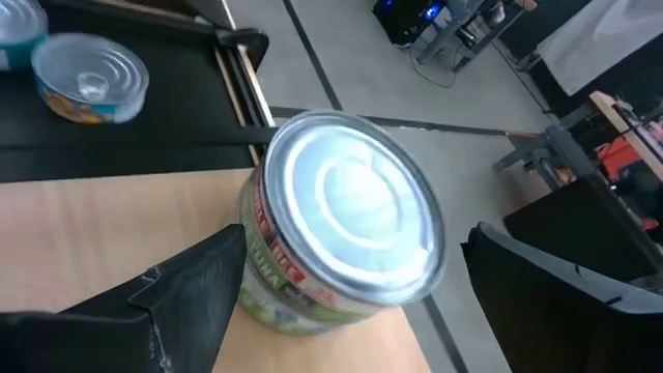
What depth would a depth sensor at the camera report for the green-labelled can @ (347, 222) (m)? Just the number.
0.121
What's the distance to the point at (296, 132) from the camera position (m)? Just the number.
0.132
Depth estimate for the point at (432, 346), please. I need it in m. Just the number.
1.406
Give the 3D distance separating the green-labelled can @ (347, 222) and the point at (296, 132). I need it in m. Just the number.
0.040
Pick the nearer of the point at (612, 170) and the point at (48, 135).
point at (48, 135)
Of the point at (561, 39) and the point at (106, 62), which has the smaller depth?
point at (106, 62)
So how far away from us is the point at (545, 175) in this picture (m)? Just the number.
2.507
